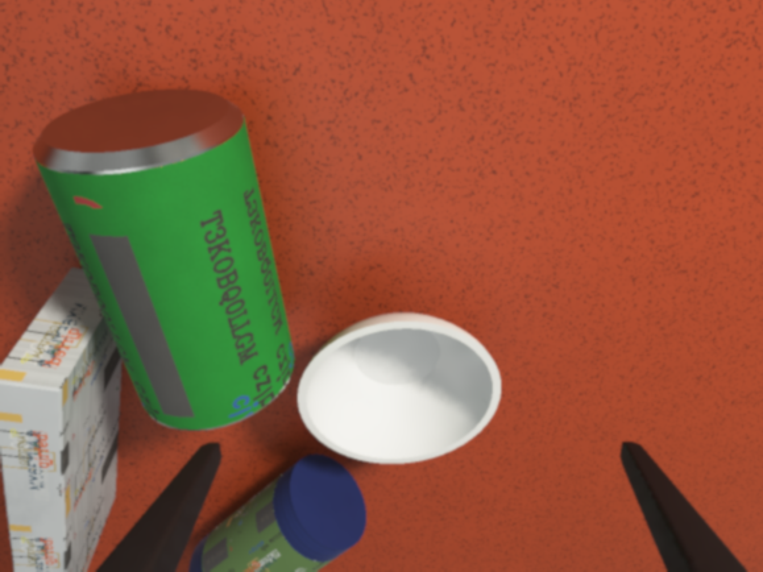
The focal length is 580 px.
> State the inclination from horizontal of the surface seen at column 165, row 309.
3 deg
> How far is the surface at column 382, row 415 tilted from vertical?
41 deg
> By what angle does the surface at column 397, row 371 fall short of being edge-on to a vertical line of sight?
90 deg
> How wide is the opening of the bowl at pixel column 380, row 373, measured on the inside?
0.088 meters
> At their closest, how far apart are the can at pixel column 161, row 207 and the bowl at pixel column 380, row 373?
0.005 meters
